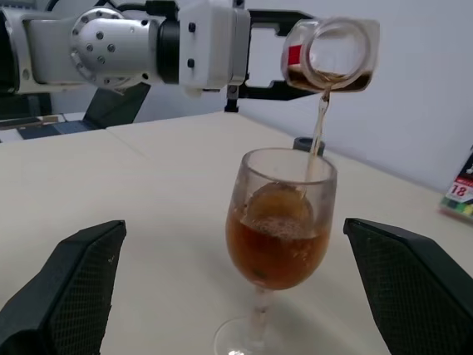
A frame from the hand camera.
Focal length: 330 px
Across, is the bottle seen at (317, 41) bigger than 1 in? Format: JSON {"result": true}
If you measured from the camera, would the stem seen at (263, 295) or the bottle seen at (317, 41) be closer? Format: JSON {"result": "bottle"}
